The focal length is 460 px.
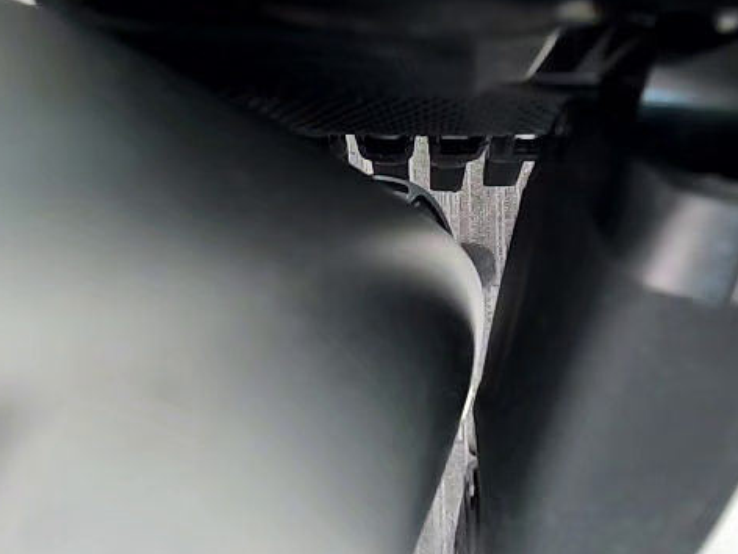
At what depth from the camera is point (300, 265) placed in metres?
0.063

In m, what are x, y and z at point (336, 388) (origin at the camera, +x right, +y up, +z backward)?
(-0.004, -0.015, -0.062)

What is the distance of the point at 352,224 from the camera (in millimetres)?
71

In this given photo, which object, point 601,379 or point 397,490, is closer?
point 601,379

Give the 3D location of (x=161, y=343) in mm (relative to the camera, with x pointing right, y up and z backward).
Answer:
(-22, -7, -52)

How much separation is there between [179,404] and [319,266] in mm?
24

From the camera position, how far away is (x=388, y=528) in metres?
0.066

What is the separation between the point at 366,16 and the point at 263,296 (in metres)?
0.033

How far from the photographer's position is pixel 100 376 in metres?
0.049

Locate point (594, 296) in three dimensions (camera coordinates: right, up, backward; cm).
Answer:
(2.3, -0.2, -4.6)

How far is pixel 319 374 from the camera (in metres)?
0.061

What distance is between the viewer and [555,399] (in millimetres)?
51

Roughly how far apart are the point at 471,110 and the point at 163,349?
4.8 centimetres

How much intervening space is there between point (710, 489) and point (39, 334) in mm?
71

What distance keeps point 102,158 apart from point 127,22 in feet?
0.056

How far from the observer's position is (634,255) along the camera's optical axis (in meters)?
0.042

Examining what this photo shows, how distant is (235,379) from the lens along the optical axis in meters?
0.055

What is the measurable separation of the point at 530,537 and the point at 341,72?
64mm

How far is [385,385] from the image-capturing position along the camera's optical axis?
0.220 ft
